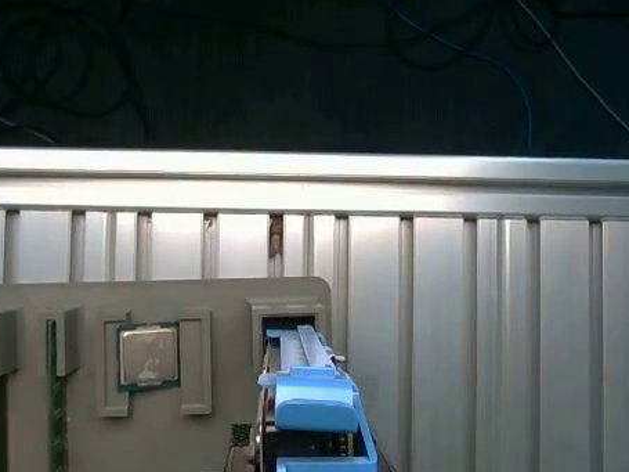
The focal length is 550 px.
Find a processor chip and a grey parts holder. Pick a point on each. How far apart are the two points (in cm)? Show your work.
Processor chip: at (148, 348), depth ≈ 31.1 cm
Grey parts holder: at (90, 425), depth ≈ 31.7 cm
Gap in the image plane ≈ 5.9 cm
Depth gap = 31.7 − 31.1 = 0.6 cm
Straight-line distance = √(gap in the image plane² + depth gap²) = √(5.9² + 0.6²) = 5.9 cm
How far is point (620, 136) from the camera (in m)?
1.205
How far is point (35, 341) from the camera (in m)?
0.317
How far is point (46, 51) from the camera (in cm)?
118.0
